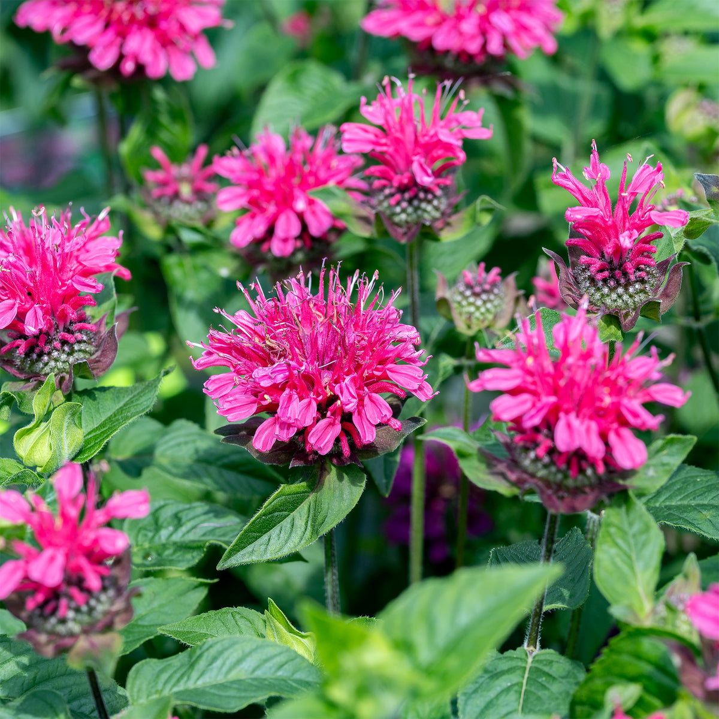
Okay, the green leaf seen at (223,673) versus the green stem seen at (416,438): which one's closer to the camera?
The green leaf
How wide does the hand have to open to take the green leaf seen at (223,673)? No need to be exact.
18 mm
